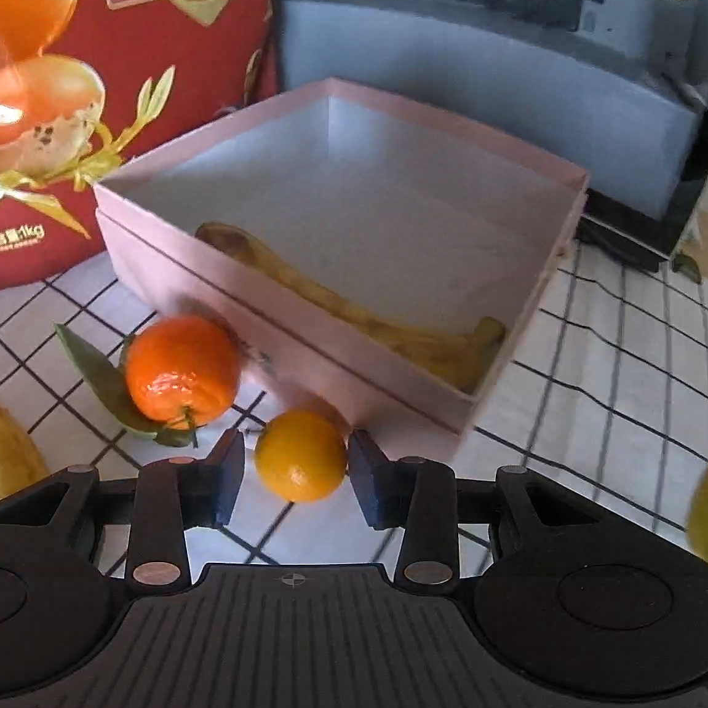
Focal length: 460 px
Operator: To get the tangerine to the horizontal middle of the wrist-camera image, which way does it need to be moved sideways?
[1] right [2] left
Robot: 1
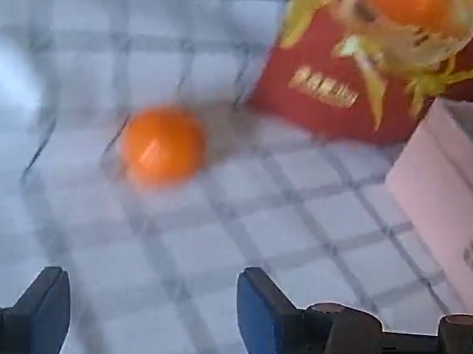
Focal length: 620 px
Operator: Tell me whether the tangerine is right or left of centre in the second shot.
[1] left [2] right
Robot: 1
